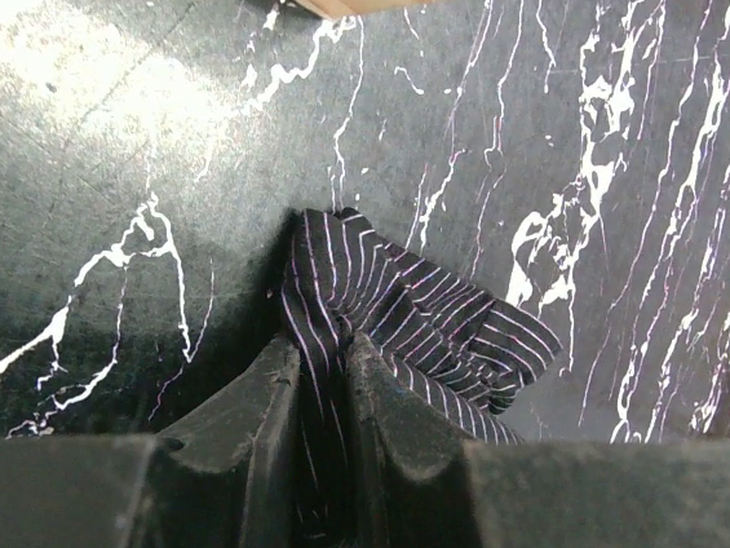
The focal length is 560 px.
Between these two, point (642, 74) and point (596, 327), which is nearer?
point (642, 74)

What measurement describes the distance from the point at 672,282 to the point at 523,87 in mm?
188

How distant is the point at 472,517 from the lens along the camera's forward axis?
1.32 inches

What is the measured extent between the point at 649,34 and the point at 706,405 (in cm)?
29.5

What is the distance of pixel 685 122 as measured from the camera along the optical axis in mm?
290

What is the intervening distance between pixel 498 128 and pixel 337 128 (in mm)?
70

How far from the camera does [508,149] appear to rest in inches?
7.89

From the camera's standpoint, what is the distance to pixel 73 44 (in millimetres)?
104

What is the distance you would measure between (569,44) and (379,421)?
18.0 centimetres

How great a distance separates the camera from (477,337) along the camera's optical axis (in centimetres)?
18.8

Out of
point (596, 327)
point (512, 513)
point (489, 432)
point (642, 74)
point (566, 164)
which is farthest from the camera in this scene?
point (596, 327)

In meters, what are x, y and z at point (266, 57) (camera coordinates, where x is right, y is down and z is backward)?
(-0.023, -0.051, -0.132)

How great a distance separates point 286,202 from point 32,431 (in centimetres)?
7.8

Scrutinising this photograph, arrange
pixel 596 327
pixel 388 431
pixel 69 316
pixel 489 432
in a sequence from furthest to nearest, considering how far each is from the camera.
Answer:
1. pixel 596 327
2. pixel 489 432
3. pixel 69 316
4. pixel 388 431

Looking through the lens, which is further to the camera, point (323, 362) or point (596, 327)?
point (596, 327)

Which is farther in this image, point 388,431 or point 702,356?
point 702,356

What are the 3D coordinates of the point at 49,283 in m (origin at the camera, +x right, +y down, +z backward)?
(-0.065, 0.002, -0.110)

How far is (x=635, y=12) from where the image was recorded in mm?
235

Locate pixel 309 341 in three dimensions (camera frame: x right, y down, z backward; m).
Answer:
(-0.014, 0.016, -0.134)

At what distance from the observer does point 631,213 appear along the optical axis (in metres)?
0.27

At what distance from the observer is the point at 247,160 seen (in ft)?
0.44

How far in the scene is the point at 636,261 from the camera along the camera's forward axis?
0.947ft

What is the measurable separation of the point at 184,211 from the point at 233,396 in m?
0.05
